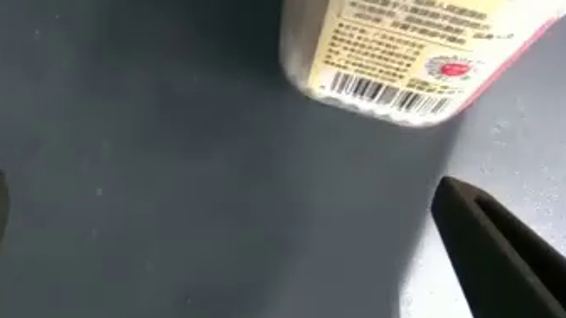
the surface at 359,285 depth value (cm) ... 16
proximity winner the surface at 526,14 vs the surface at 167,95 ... surface at 526,14
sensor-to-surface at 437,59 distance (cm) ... 14
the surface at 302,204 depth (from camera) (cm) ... 17
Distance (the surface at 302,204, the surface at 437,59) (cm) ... 6
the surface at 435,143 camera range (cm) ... 17
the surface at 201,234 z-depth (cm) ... 17
